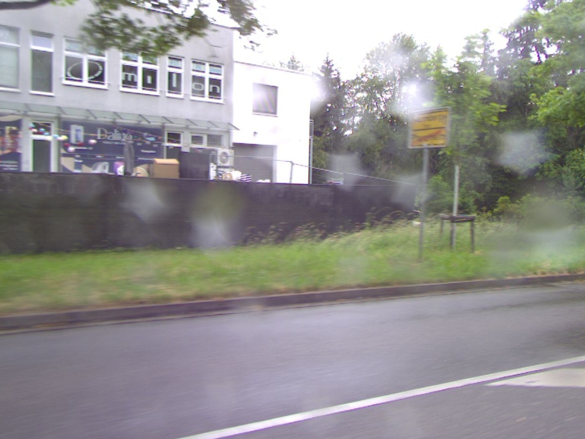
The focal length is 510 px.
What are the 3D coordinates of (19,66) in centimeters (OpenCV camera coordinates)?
(-1128, -608, 2038)

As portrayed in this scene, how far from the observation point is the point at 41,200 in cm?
1150

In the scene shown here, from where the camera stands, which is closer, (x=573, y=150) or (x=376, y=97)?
(x=573, y=150)

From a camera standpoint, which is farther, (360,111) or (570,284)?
(360,111)

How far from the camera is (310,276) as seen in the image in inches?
303

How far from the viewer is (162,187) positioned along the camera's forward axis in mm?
13067

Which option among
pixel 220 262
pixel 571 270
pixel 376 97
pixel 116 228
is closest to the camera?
pixel 220 262

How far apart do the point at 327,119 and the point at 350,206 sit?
53428 mm

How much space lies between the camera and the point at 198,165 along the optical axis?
2268 cm

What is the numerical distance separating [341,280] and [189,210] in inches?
262

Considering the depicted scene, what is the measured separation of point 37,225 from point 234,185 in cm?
518

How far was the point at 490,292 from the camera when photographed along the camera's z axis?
9603 mm

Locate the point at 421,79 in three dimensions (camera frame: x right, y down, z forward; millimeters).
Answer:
(2465, -2585, 9778)

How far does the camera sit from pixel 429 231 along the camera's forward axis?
475 inches

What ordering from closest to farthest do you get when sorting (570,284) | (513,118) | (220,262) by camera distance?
(220,262) < (570,284) < (513,118)

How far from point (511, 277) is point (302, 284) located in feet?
14.4

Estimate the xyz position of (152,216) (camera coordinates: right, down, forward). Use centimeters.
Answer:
(-361, -8, 1294)

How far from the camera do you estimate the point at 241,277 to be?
7.58 metres

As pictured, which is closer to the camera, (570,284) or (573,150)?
(570,284)

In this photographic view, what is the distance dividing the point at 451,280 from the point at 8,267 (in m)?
6.97

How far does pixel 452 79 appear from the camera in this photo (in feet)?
38.8

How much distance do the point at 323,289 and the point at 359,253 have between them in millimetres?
2347

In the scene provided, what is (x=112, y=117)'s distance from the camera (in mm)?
22962
